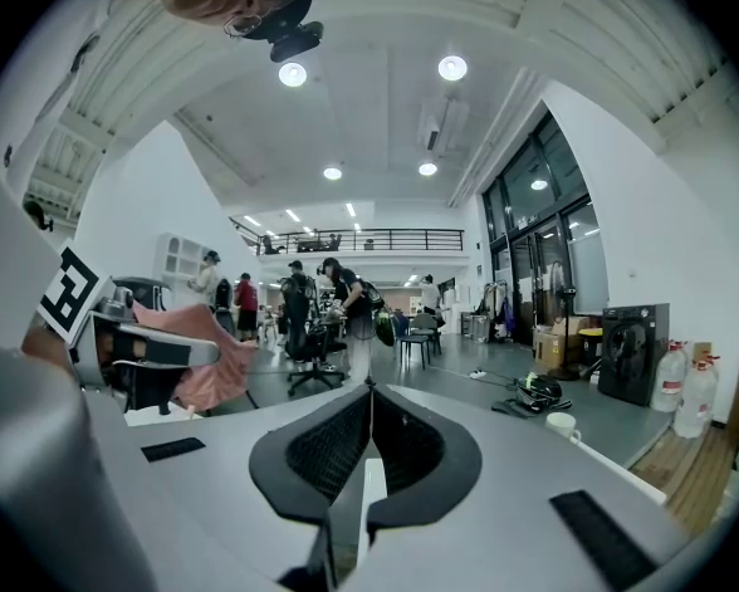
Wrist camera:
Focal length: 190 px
Input: In terms of distance to the camera, which is greater: the surface at [337, 246] or the surface at [449, 360]? Answer in JSON.
Output: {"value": "surface at [337, 246]"}
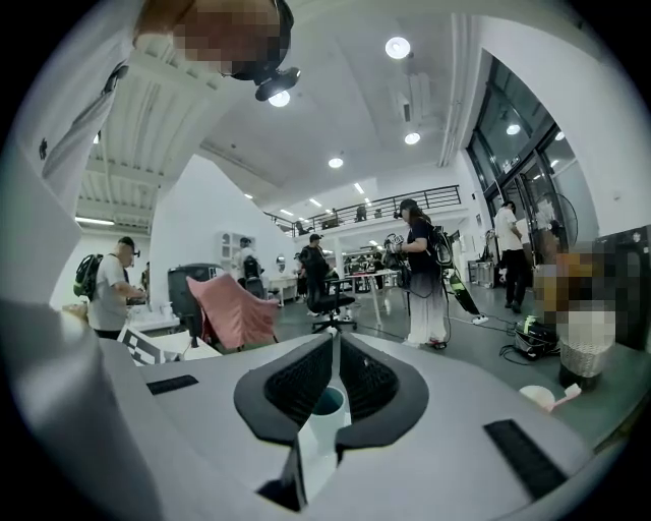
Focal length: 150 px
Input: In terms of distance to the camera, which is greater: the surface at [254, 226] or the surface at [344, 186]? Answer in JSON.
Output: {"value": "surface at [344, 186]"}
